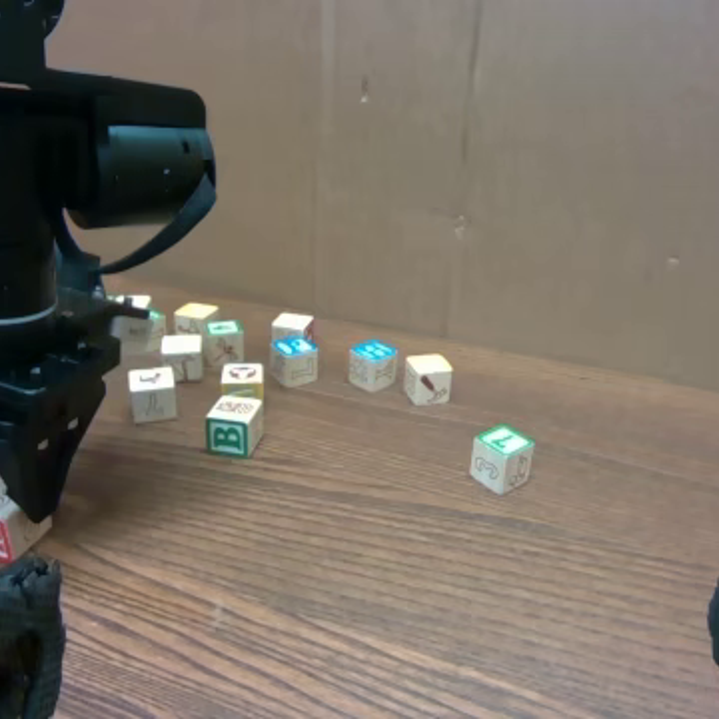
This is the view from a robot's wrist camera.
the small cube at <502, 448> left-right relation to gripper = right
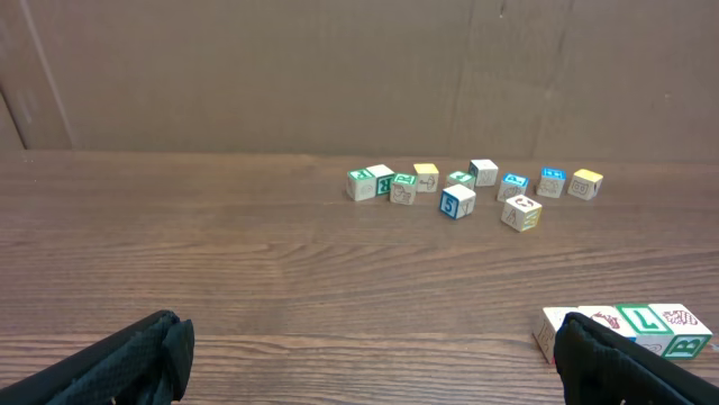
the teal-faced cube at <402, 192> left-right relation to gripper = right
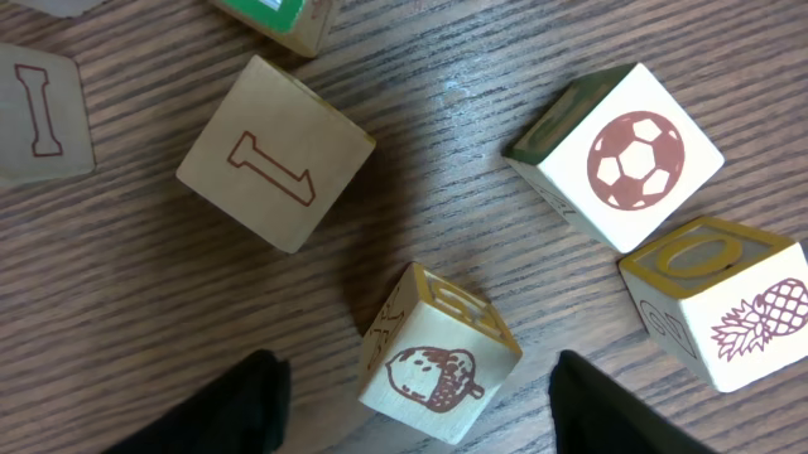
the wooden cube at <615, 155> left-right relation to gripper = right
